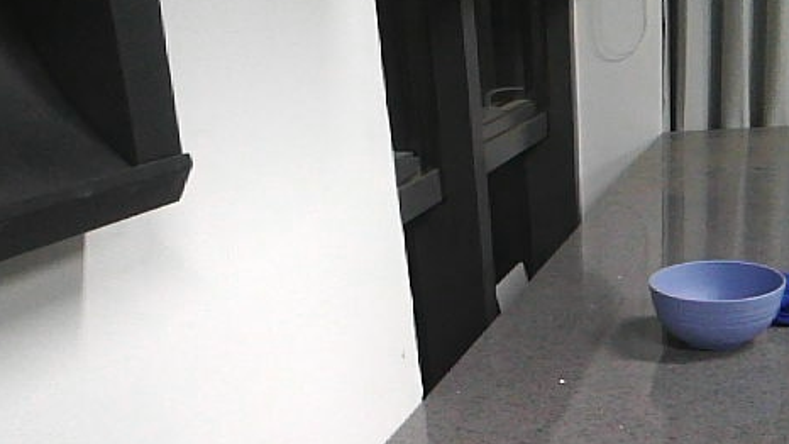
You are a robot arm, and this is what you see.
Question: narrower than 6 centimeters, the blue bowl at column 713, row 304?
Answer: no

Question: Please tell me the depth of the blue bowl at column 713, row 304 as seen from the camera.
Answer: 87.1 centimeters

